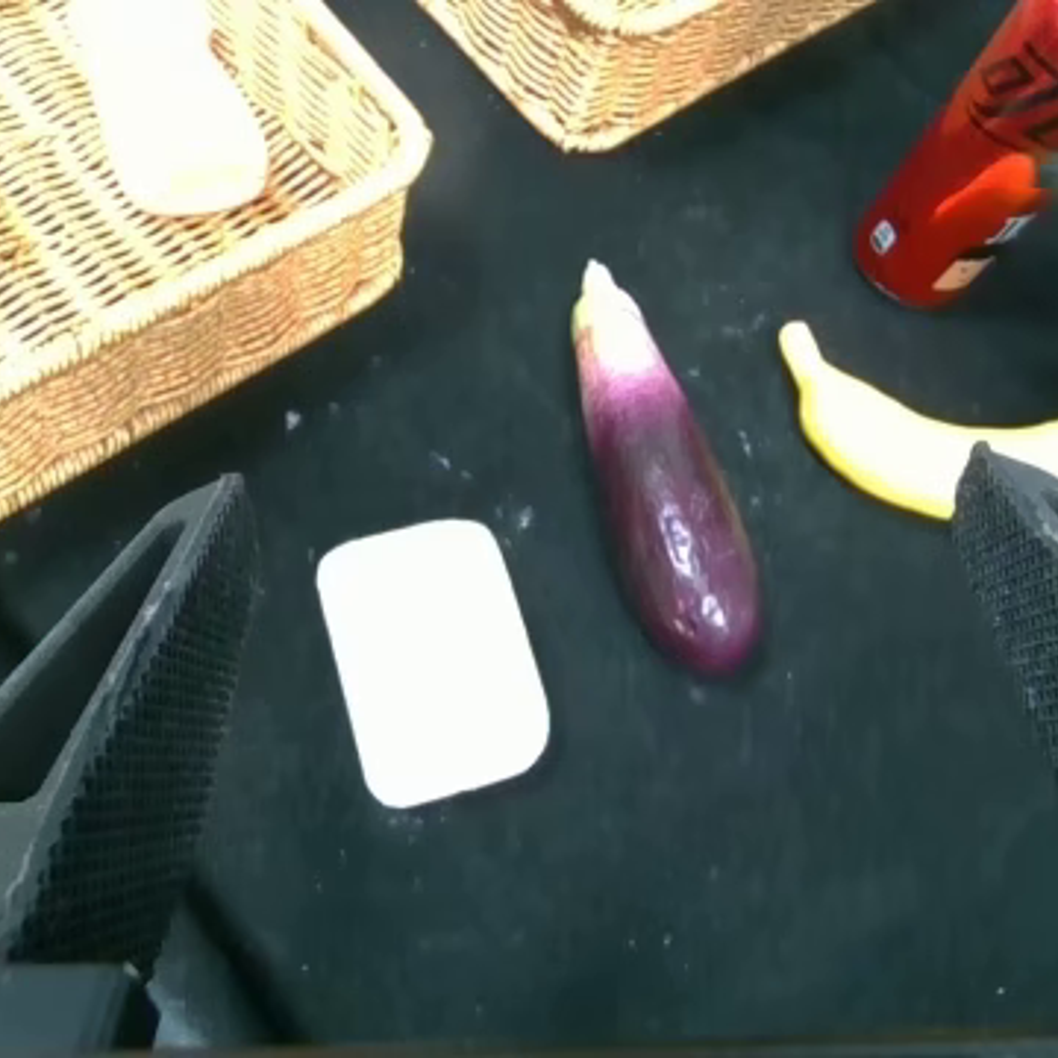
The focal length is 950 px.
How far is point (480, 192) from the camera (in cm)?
40.2
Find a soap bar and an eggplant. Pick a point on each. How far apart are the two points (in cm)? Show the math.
Soap bar: at (183, 142), depth ~ 33.4 cm
Eggplant: at (680, 542), depth ~ 31.9 cm
Gap in the image plane ~ 22.3 cm
Depth gap = 33.4 - 31.9 = 1.5 cm
Distance = sqrt(gap in the image plane**2 + depth gap**2) = sqrt(22.3**2 + 1.5**2) = 22.4 cm
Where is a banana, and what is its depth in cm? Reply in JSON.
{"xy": [894, 451], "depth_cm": 36.8}
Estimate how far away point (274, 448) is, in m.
0.34
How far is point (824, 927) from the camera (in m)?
0.31
